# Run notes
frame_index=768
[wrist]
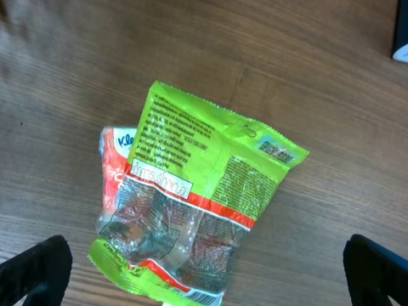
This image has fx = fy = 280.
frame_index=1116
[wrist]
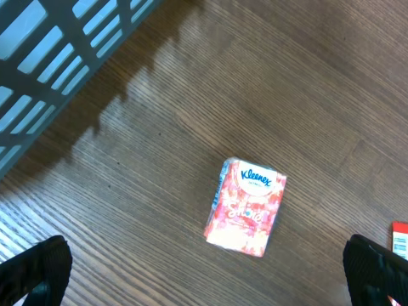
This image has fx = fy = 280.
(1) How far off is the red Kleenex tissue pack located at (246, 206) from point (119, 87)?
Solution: approx. 15.7cm
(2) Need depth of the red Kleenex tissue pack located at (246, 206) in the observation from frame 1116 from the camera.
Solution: approx. 23.4cm
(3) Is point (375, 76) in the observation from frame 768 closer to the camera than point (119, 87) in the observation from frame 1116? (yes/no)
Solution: no
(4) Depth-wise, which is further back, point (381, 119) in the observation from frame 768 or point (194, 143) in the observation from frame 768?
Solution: point (381, 119) in the observation from frame 768
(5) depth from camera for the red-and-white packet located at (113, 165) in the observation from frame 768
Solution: approx. 21.8cm
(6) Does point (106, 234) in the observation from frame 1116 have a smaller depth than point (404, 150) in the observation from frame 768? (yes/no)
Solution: yes
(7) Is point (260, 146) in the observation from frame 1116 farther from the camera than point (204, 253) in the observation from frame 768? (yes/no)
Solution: yes
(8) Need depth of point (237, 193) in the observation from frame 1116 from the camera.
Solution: approx. 23.4cm
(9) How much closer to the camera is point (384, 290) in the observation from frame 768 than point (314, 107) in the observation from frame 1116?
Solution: 20.1cm
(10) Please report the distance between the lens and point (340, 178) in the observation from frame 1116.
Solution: approx. 27.6cm
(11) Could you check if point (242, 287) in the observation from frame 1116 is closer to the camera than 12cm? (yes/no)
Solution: no
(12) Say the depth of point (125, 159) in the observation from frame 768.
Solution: approx. 21.9cm
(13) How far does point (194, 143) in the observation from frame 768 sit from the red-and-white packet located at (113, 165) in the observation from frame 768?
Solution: approx. 6.9cm
